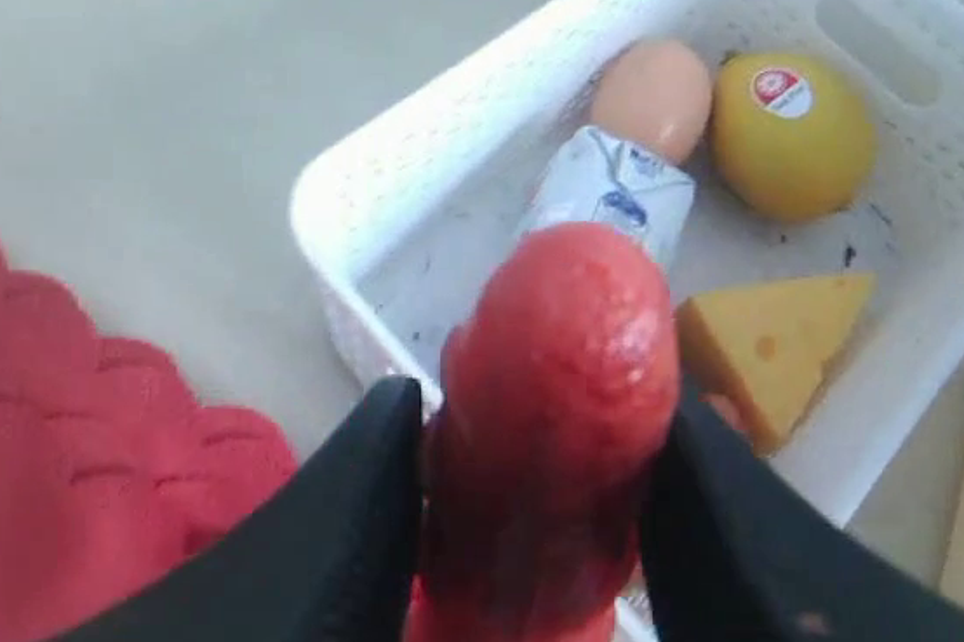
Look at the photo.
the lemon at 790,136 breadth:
5.7 centimeters.
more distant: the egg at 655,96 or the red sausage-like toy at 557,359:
The egg.
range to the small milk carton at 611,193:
26.4 centimeters.
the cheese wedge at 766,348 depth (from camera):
27.0 centimeters.
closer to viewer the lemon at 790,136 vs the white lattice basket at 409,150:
The white lattice basket.
